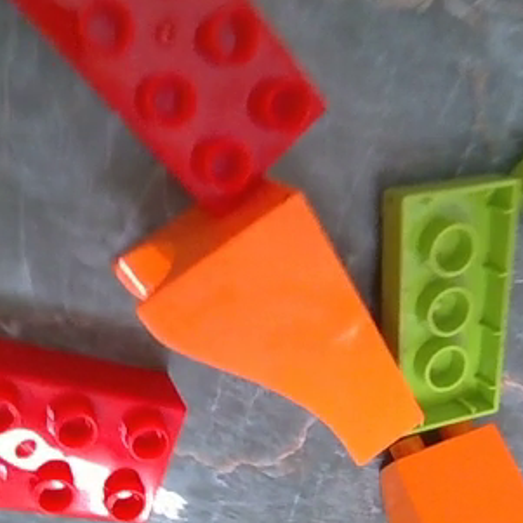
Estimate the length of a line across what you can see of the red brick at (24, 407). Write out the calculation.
Actual size: about 3.5 cm
Edge pixels: (3, 508), (37, 346)
Size in pixels = sqrt((37 - 3)^2 + (508 - 346)^2) = 166 px
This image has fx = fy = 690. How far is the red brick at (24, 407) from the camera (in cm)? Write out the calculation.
Depth = focal length * actual size / size in pixels = 690 * 3.5 / 166 = 14.5 cm
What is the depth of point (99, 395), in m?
0.144
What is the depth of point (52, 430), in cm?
14.0
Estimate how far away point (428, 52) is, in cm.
15.7
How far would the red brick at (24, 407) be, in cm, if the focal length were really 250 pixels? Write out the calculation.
Depth = focal length * actual size / size in pixels = 250 * 3.5 / 166 = 5.3 cm
